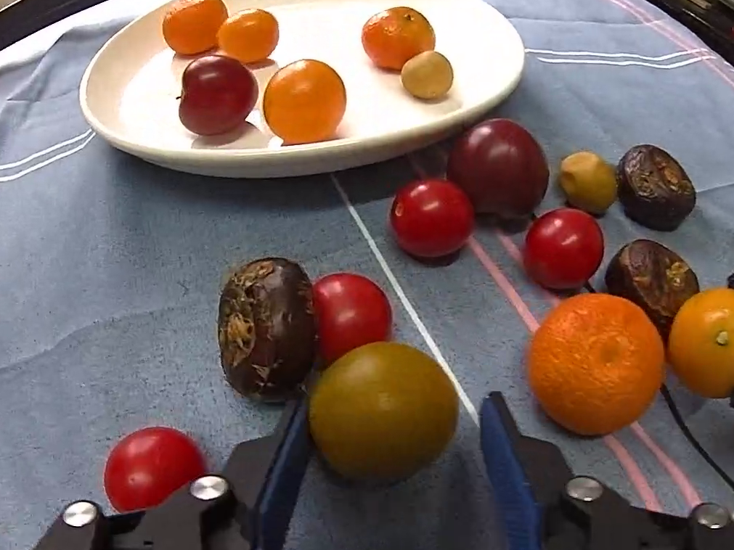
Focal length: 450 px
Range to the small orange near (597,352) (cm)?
Estimated at 12 centimeters.
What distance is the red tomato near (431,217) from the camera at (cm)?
Roughly 15 centimeters.
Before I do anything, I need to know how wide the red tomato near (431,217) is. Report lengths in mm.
Around 30 millimeters, I'd say.
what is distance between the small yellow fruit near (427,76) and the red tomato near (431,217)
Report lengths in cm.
Roughly 10 centimeters in a straight line.
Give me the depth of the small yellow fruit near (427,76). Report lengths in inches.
That's 8 inches.
